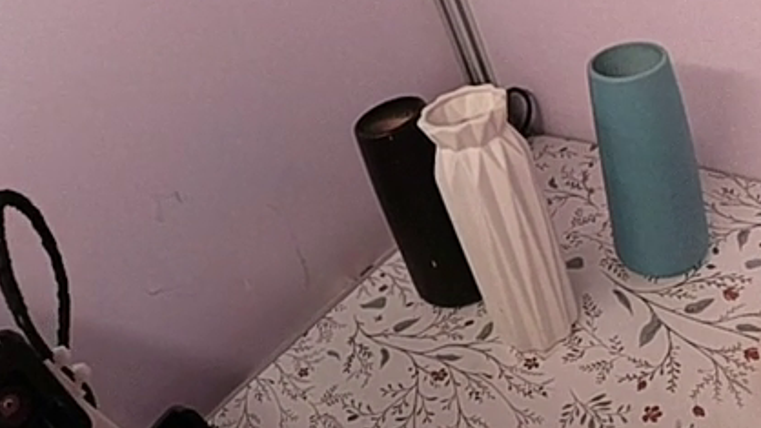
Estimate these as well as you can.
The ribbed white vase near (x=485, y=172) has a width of 0.075 metres.
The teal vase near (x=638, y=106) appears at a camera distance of 0.445 metres.
